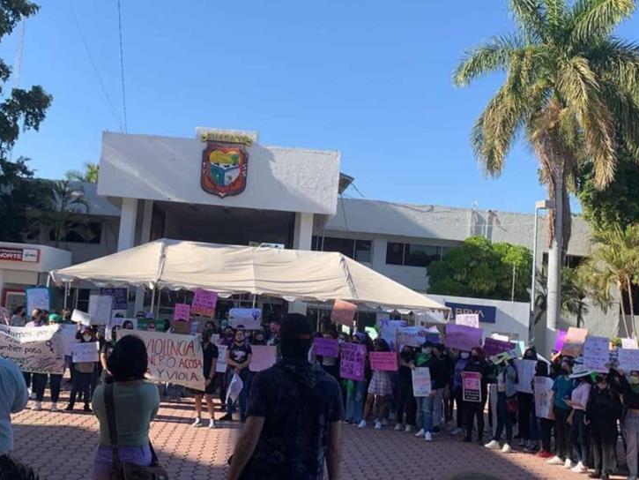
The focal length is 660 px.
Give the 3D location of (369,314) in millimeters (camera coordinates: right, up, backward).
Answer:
(2321, -3470, -30844)

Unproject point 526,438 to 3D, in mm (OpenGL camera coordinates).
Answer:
(3823, -3681, -12422)

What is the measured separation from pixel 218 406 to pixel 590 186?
23.3 m

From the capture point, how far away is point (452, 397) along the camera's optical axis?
13.7m

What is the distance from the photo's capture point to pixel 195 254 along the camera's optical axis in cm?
1683

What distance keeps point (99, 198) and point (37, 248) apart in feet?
29.7

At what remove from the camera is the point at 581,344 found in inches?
545

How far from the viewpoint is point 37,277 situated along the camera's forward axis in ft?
83.7

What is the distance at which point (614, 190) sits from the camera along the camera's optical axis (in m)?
30.5

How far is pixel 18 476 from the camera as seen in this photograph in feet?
10.4

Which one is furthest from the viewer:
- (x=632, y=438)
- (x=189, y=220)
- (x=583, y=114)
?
(x=189, y=220)

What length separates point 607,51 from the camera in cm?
2232

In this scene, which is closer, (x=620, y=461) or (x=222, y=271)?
(x=620, y=461)

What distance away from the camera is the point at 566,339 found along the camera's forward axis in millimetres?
14203

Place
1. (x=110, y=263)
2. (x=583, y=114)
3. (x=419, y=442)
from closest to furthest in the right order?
(x=419, y=442), (x=110, y=263), (x=583, y=114)

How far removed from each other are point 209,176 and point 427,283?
15.4 metres

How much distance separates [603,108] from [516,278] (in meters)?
13.6

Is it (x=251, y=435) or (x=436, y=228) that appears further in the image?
(x=436, y=228)

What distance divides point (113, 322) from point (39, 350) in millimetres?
4404

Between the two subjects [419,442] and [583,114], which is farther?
[583,114]

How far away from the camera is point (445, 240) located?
35.7m

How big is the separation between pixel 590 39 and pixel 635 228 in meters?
9.71

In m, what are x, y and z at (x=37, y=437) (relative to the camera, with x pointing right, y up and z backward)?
(-4.17, -2.92, -9.54)
